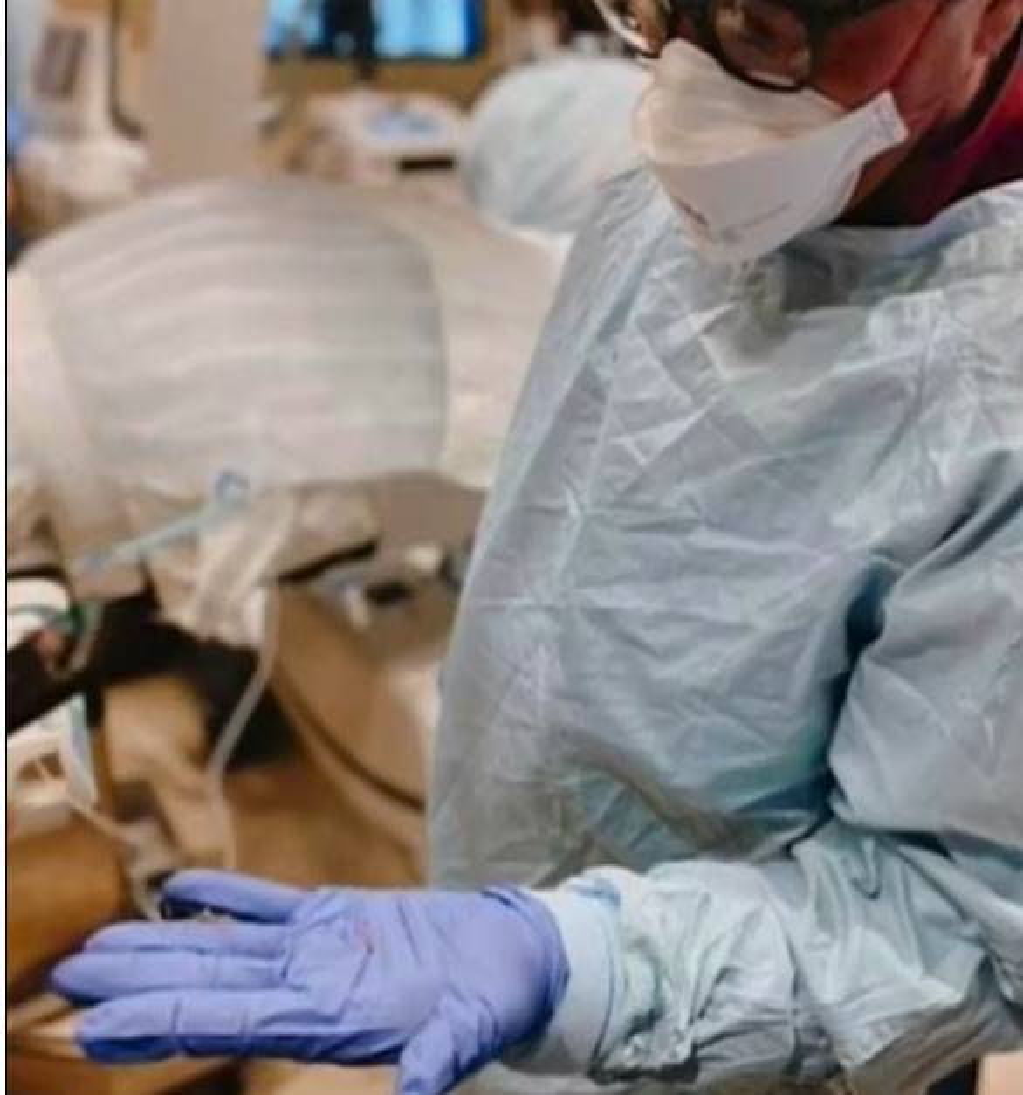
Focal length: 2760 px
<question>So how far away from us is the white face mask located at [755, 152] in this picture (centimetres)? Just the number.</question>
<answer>135.9</answer>
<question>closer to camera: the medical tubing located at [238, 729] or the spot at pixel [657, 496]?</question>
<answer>spot at pixel [657, 496]</answer>
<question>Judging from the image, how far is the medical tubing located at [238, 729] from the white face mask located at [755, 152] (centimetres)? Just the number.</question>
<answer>117.6</answer>
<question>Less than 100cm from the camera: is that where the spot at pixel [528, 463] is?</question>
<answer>no</answer>
